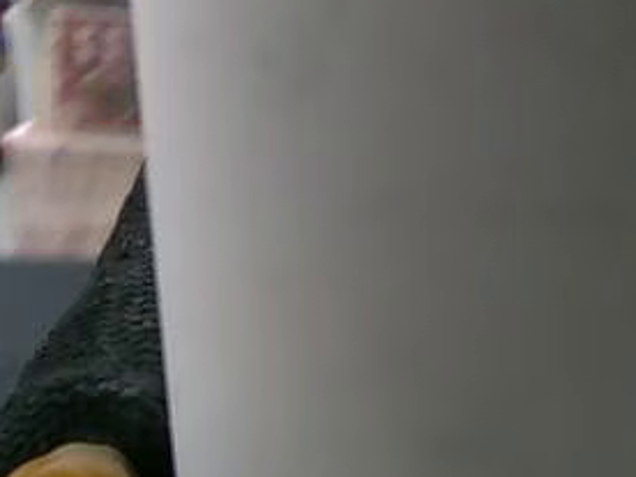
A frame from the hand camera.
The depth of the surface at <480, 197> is 5.4cm.
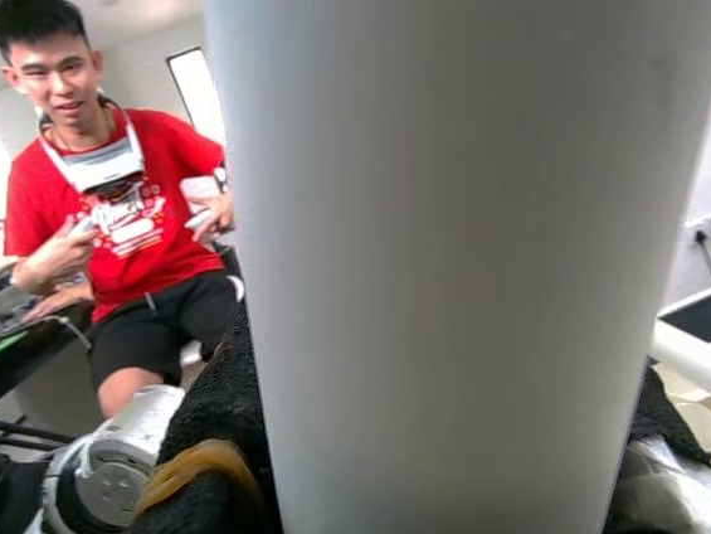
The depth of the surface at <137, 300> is 106.4cm.
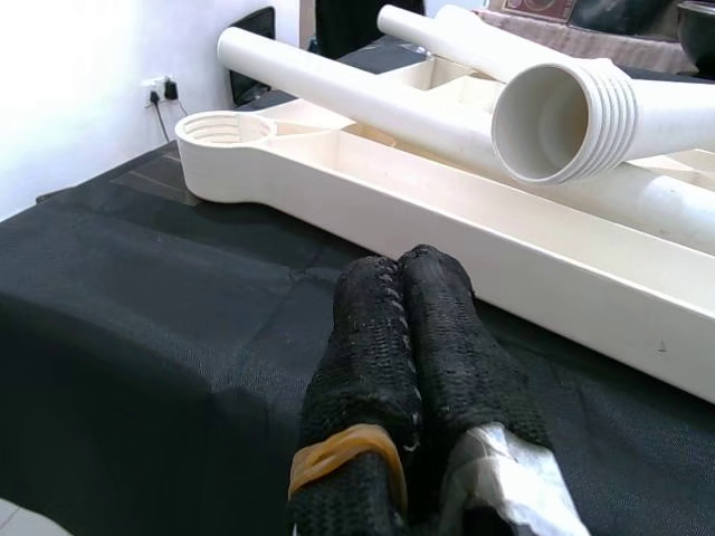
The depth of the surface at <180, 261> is 18.6cm.
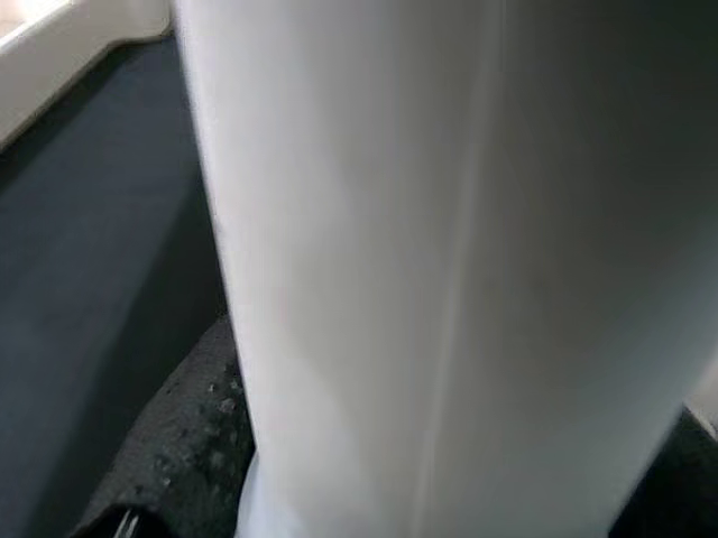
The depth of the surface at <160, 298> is 17.4cm.
